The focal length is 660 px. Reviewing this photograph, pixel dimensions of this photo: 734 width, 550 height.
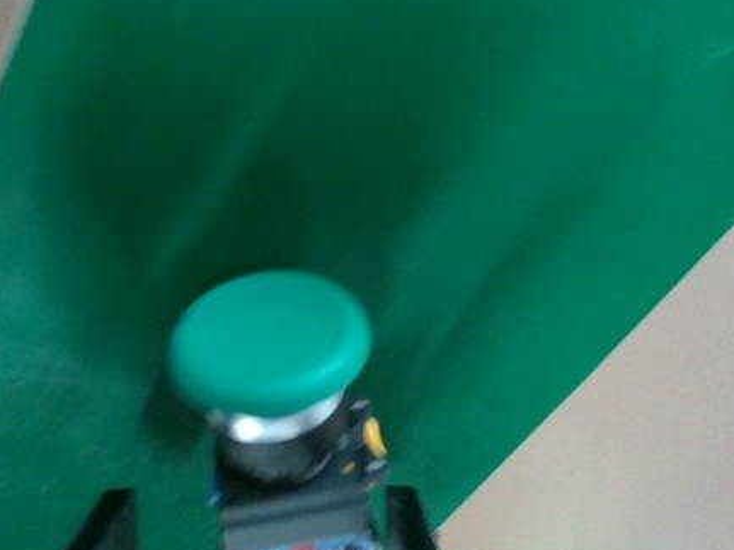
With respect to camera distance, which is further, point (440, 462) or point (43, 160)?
point (440, 462)

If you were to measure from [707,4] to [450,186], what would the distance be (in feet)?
0.184

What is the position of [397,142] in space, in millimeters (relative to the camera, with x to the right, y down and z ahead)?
(6, -25, 127)

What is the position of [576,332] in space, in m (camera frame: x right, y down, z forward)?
(0.049, 0.014, 0.161)

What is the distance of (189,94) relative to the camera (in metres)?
0.114

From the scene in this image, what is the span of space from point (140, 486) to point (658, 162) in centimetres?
14.1

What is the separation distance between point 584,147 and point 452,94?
31mm

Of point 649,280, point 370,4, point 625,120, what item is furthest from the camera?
point 649,280

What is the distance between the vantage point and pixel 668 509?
0.345m

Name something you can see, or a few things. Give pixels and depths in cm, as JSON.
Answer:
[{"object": "green-capped button", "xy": [273, 353], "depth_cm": 11.8}]

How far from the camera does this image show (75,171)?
0.116 m

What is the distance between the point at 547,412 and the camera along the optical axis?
0.173 m

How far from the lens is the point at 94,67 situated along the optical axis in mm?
108

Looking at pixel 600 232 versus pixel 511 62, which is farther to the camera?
pixel 600 232

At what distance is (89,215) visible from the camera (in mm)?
121

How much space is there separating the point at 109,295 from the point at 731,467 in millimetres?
320

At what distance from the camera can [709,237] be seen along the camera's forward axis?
0.504 feet

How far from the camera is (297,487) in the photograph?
13.2 centimetres
